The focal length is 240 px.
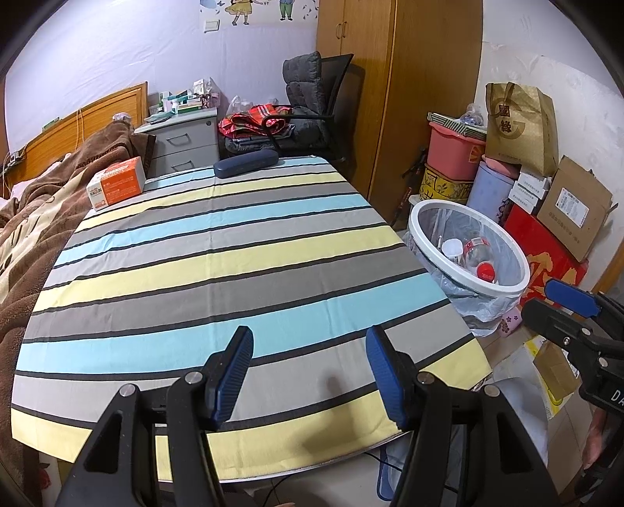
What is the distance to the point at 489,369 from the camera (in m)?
0.179

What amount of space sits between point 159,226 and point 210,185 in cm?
14.7

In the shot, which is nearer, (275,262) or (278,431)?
(278,431)

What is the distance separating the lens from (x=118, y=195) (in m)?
0.371

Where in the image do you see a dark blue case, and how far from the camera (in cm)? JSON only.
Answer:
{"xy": [245, 164], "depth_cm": 45.7}

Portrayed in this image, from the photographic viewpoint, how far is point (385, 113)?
744mm

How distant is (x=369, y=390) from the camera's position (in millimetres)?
174

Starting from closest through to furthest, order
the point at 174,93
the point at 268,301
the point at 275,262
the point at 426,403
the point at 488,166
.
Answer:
1. the point at 426,403
2. the point at 268,301
3. the point at 275,262
4. the point at 488,166
5. the point at 174,93

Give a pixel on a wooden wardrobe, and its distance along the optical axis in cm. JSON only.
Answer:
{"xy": [390, 78], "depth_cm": 63.8}

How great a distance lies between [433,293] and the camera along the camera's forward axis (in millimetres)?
253

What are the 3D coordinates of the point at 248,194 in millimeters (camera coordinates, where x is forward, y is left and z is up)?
(398, 104, 131)

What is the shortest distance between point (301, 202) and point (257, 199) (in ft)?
0.239

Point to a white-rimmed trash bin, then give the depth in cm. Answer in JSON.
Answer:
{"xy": [424, 212], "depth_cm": 39.9}

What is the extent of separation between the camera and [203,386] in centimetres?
7.0

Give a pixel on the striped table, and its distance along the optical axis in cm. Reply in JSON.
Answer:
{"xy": [218, 249], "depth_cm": 28.7}

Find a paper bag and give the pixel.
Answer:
(523,129)

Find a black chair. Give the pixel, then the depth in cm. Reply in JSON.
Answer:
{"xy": [312, 113], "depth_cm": 85.1}

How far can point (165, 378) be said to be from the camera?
0.165m

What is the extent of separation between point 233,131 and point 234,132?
12 mm

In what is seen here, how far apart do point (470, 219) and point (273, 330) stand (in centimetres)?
44.2

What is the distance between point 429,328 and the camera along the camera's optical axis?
218 millimetres

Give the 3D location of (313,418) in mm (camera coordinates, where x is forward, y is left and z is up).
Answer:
(156, -4, -112)

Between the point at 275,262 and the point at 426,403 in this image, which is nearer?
the point at 426,403
